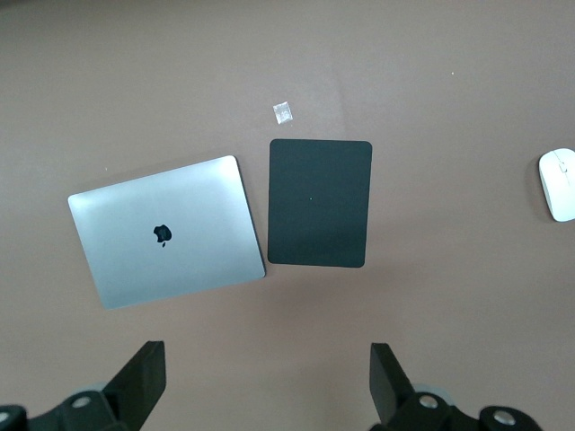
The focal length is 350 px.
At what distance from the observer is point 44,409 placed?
67.3cm

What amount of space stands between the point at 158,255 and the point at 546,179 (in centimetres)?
62.6

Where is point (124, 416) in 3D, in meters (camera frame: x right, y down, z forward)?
(-0.056, 0.067, 0.116)

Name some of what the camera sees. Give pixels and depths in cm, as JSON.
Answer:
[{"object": "mouse", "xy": [559, 185], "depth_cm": 51.8}]

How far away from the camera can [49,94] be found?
0.575 meters

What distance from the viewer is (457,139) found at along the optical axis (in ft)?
1.768

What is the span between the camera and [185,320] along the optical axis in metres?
0.621

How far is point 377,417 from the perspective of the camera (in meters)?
0.623

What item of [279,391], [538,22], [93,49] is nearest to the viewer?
[538,22]

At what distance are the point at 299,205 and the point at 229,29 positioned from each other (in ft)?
0.970

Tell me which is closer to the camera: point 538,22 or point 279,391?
point 538,22

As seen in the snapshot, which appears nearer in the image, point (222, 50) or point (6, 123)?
point (222, 50)

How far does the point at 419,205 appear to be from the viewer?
0.559 metres

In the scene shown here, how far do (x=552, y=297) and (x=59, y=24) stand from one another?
915 mm

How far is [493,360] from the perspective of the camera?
0.590 meters

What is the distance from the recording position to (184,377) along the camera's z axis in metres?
0.639

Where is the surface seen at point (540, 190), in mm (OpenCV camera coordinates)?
(393, -45, 542)

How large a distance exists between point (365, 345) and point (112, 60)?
2.081 feet
